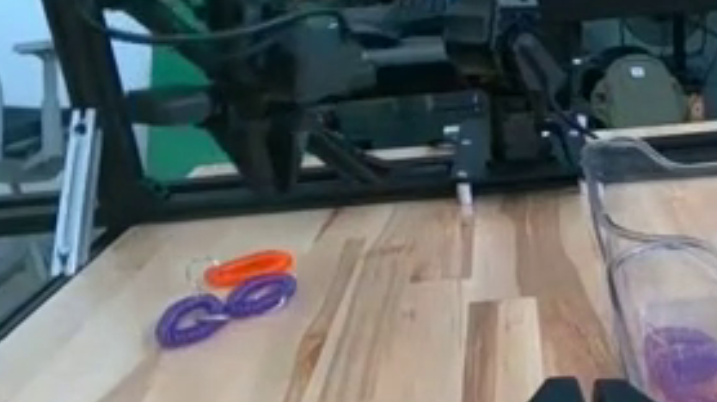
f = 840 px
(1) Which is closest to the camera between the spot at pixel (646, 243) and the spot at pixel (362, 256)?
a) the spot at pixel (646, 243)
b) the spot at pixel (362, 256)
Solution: a)
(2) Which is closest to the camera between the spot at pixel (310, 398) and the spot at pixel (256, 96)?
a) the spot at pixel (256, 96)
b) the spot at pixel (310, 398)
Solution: b)
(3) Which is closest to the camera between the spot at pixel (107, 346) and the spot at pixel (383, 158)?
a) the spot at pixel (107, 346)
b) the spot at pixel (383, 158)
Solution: a)
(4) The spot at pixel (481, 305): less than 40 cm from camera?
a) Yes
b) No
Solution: b)
